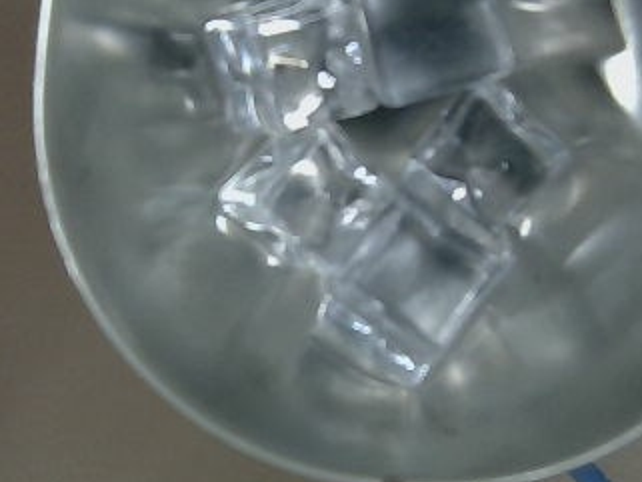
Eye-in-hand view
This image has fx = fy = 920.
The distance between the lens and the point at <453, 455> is 113 mm.
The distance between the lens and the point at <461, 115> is 143 mm.
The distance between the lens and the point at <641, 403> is 115 mm.
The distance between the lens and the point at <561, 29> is 147 mm.
